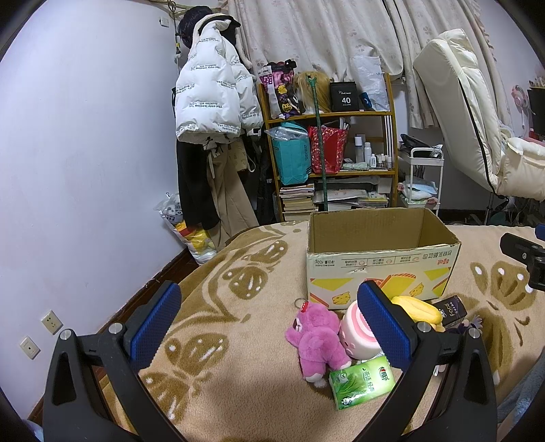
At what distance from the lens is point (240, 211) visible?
1159 millimetres

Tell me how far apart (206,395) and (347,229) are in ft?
1.194

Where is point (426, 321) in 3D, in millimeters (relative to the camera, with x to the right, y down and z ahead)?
(194, 122, 182)

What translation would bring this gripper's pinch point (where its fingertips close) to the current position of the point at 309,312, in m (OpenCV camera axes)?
(0.053, 0.084, 0.121)

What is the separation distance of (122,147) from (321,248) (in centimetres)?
103.0

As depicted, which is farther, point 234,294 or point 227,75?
point 227,75

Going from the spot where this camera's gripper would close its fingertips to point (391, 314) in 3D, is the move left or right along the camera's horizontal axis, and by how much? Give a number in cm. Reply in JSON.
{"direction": "right", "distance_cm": 5.1}

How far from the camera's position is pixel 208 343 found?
0.283 meters

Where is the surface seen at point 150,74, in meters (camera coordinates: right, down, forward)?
(-0.703, -0.875, 0.869)

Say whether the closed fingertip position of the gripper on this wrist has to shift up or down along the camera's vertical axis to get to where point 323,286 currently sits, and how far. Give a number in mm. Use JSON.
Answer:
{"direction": "down", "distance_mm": 54}

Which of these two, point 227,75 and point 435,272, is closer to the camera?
point 435,272

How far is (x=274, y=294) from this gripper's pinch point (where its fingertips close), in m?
0.252

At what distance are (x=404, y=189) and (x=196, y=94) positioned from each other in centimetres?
105.7

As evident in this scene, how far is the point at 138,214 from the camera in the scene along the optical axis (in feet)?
3.109

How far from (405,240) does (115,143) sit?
3.922ft

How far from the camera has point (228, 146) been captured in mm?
1062

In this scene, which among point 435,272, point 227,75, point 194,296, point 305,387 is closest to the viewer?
point 305,387

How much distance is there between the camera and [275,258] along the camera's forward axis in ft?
1.544

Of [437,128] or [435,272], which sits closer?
[435,272]

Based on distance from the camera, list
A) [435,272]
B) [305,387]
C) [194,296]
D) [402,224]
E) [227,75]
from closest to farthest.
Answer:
[305,387] < [435,272] < [402,224] < [194,296] < [227,75]

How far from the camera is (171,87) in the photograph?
103.4cm

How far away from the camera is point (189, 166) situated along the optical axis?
37.64 inches

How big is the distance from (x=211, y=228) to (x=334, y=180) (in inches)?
28.37

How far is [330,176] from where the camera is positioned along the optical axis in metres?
1.073

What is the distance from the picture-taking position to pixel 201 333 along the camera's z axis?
11.99 inches

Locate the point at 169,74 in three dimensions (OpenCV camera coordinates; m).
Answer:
(-0.641, -0.959, 0.999)

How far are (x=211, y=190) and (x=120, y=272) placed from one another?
64.9 cm
